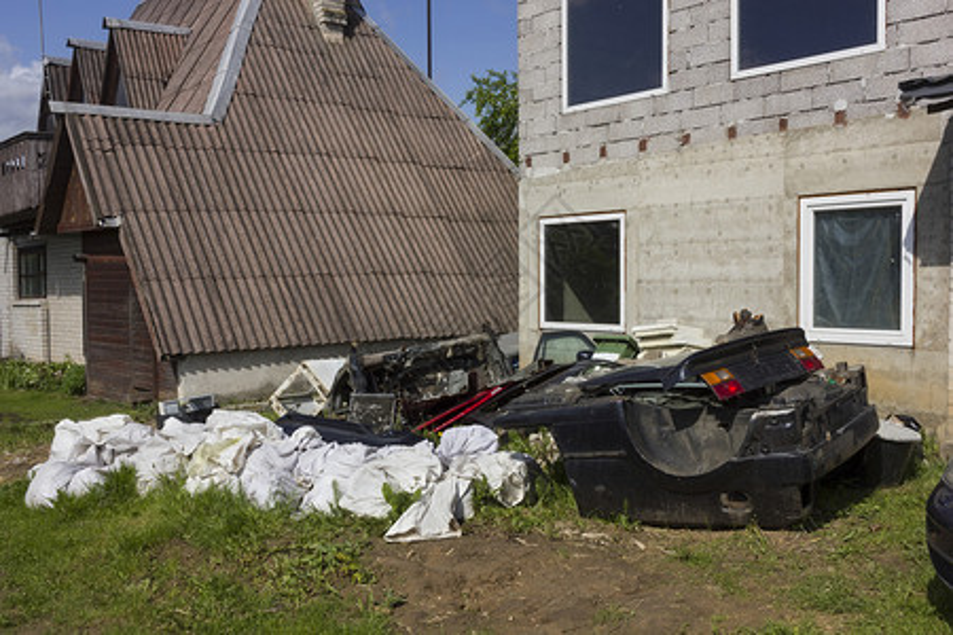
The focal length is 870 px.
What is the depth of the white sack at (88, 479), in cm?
709.4
